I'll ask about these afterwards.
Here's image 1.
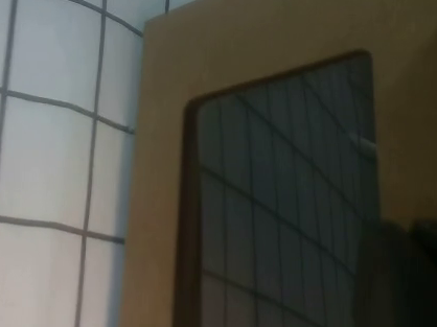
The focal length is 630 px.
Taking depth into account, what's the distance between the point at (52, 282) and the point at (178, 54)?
10.3 cm
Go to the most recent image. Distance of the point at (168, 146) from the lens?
24.9 cm
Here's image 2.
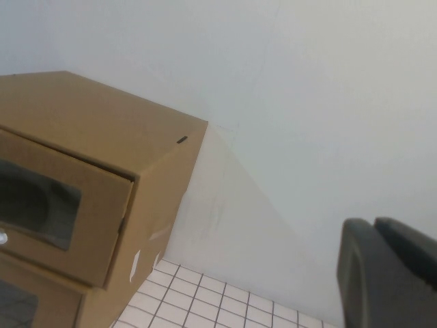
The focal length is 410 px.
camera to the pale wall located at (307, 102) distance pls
68.6 cm
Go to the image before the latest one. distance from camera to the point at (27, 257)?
23.0 cm
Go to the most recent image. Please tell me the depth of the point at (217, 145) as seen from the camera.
73.6 cm
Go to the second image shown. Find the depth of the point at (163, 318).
65.0 cm
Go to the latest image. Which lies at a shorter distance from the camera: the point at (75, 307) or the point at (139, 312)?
the point at (75, 307)
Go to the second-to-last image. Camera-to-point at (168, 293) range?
23.1 cm
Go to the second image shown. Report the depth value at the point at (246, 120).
71.3 cm
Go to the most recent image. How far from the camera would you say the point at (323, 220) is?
73.6 cm
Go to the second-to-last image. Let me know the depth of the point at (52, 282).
23.4 cm
